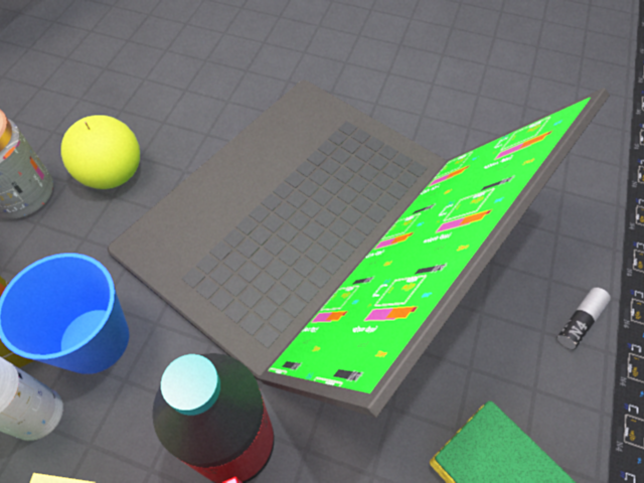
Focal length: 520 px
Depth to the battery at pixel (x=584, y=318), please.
From the viewpoint of this photo, the battery at pixel (x=584, y=318) is 47.9 centimeters away.
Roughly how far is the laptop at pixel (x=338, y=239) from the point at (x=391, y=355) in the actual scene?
A string stretched from the laptop at pixel (x=338, y=239) to the point at (x=391, y=355) would measure 22.8 centimeters.
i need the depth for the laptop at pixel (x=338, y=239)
The image puts the laptop at pixel (x=338, y=239) at a depth of 52.5 centimeters.
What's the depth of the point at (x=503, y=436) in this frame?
Measured from the camera, the point at (x=503, y=436) is 41.7 centimeters away.
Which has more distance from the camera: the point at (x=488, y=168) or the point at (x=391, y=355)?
Checking the point at (x=391, y=355) against the point at (x=488, y=168), the farther from the camera turns out to be the point at (x=488, y=168).
